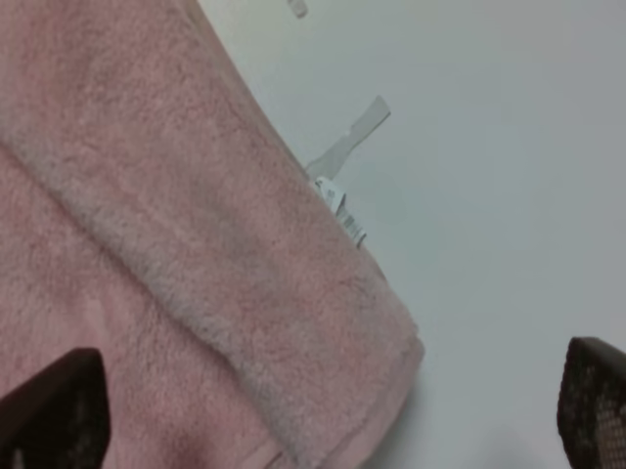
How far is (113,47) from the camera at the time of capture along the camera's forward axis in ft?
0.53

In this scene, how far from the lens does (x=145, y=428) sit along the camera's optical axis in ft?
0.61

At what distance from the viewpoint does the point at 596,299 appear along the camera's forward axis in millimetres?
227

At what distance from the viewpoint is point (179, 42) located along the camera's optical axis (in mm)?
169

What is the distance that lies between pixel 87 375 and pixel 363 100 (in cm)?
14.0

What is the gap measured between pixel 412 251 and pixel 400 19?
0.08 m

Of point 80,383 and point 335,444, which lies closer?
point 80,383

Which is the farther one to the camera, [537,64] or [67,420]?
[537,64]

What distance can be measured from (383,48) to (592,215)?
0.333 feet

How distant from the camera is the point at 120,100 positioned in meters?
0.16

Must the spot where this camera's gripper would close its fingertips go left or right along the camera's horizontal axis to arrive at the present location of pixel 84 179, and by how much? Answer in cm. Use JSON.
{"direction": "left", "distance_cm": 6.2}

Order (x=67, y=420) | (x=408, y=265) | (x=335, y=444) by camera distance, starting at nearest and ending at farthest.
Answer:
(x=67, y=420) → (x=335, y=444) → (x=408, y=265)

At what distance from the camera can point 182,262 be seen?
150 millimetres

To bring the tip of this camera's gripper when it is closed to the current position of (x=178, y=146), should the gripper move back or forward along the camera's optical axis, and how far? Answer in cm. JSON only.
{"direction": "forward", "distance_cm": 4.3}

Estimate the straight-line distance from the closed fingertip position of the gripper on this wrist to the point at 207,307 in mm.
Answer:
45

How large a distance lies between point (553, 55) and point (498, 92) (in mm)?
26

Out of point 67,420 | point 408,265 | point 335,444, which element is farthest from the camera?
point 408,265

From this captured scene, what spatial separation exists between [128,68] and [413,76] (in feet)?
0.34

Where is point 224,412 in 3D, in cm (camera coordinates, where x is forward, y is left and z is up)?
(19.0, 2.8, -5.6)

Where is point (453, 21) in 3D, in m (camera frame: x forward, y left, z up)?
(0.216, -0.052, 0.079)

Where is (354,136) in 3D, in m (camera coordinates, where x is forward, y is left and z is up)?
(0.211, -0.016, 0.037)

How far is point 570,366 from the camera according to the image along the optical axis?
0.383ft

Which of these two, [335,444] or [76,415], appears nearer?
[76,415]

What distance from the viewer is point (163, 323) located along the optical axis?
187 millimetres

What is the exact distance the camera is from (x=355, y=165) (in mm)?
211

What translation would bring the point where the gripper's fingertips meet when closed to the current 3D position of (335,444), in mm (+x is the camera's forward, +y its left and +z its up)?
(36, -2, -23)
